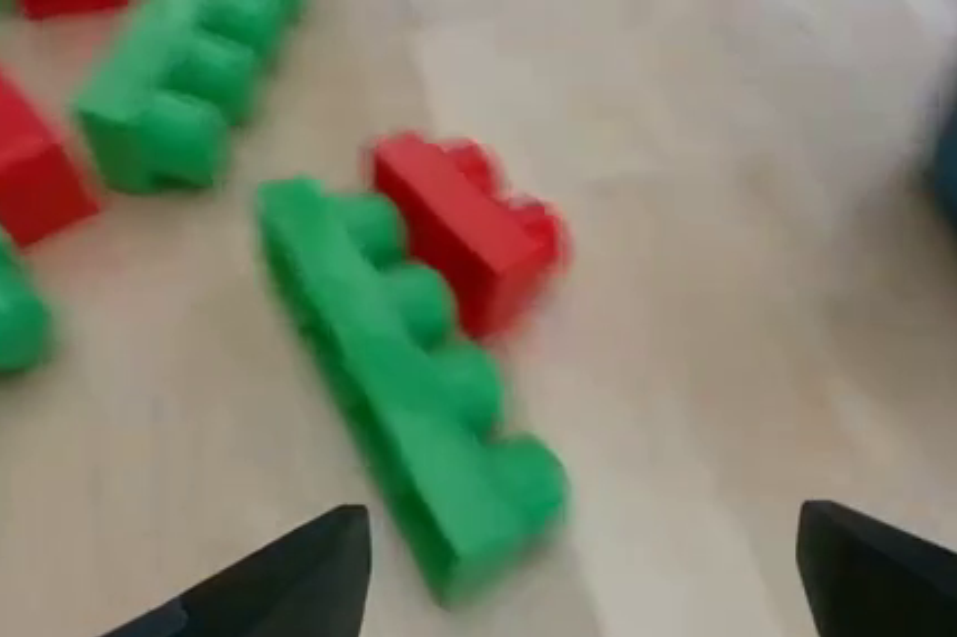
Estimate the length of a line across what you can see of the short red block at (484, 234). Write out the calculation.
Actual span ≈ 6.4 cm
Edge pixels: (414, 133), (531, 301)
Span in pixels = √((531 − 414)² + (301 − 133)²) = 205 px
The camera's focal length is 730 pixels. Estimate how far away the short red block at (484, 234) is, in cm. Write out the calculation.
Distance from the camera = focal length × actual span / span in pixels = 730 × 6.4 / 205 = 22.8 cm
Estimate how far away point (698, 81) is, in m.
0.309
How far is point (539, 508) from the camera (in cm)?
18.1
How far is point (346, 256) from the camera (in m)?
0.201
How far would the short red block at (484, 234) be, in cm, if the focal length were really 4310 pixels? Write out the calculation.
Distance from the camera = focal length × actual span / span in pixels = 4310 × 6.4 / 205 = 134.6 cm
